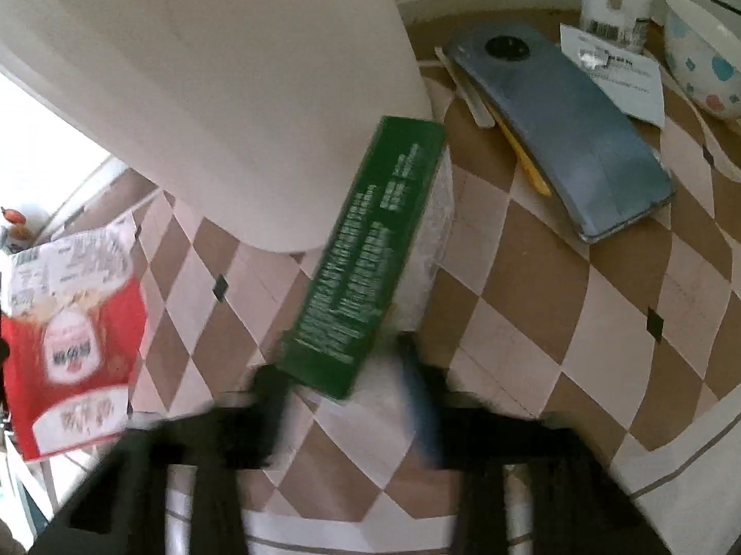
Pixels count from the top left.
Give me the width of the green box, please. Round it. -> roughly 0.02 meters
